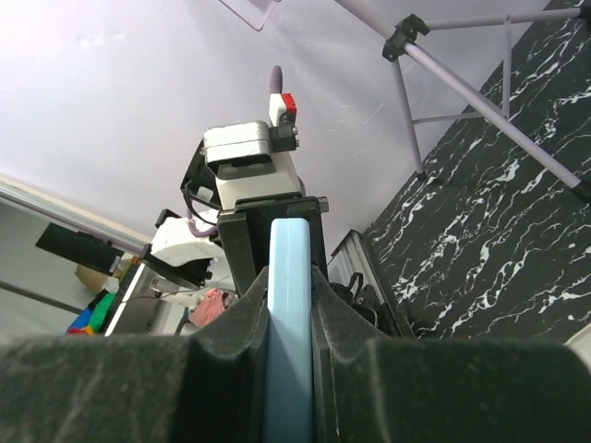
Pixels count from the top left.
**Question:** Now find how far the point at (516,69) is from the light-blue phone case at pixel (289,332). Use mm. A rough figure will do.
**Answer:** 781 mm

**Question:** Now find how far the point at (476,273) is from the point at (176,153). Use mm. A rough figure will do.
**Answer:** 649 mm

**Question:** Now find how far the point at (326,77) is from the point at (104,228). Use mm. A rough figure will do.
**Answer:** 623 mm

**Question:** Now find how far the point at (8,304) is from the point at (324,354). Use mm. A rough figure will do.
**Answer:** 3510 mm

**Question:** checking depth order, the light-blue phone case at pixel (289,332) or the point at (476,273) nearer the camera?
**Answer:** the light-blue phone case at pixel (289,332)

